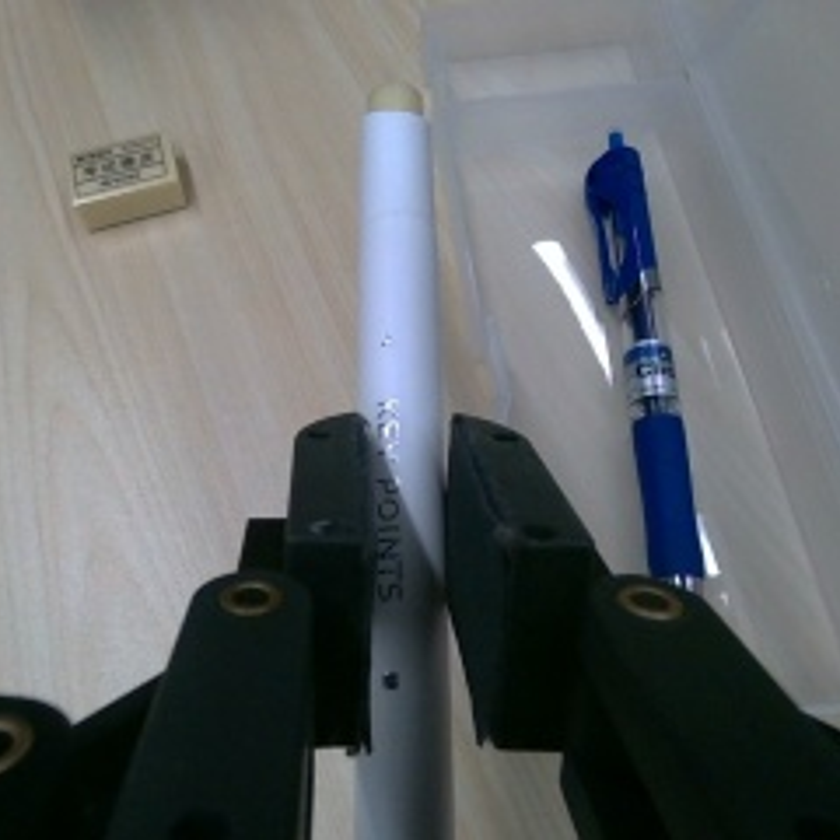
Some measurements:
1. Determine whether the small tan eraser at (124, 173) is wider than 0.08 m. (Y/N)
N.
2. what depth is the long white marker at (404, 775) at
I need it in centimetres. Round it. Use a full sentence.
The long white marker at (404, 775) is at a depth of 8 cm.
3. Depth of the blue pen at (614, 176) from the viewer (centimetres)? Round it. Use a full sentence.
From where the picture was taken, the blue pen at (614, 176) is about 21 cm away.
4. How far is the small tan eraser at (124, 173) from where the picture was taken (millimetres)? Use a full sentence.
The estimated depth of the small tan eraser at (124, 173) from the camera is 225 mm.
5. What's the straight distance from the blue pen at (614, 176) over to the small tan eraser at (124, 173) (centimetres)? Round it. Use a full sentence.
The straight-line distance between the blue pen at (614, 176) and the small tan eraser at (124, 173) is 14 cm.
